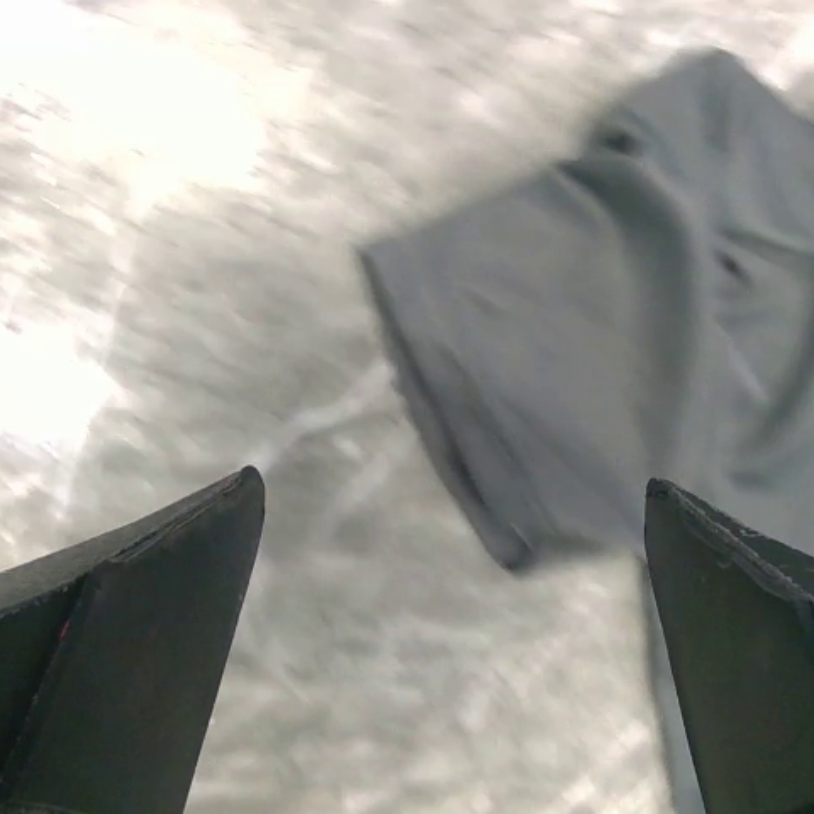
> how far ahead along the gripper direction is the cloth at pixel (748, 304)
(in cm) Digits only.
11
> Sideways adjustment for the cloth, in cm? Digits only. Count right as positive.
11
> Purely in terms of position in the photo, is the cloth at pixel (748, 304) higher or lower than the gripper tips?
higher
